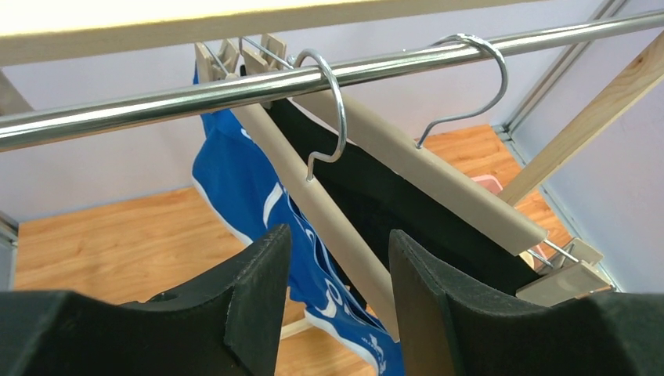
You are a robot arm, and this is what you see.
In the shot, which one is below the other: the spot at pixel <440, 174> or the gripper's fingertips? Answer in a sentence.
The gripper's fingertips appear below the spot at pixel <440, 174> in the shot.
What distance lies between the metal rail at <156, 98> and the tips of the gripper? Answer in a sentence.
I'd put it at 86 millimetres.
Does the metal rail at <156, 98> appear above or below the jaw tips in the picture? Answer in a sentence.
In the picture, the metal rail at <156, 98> is above the jaw tips.
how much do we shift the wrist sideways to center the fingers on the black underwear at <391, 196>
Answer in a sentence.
I'd say 36 millimetres to the right.
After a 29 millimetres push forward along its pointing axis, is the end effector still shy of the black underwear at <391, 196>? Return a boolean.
true
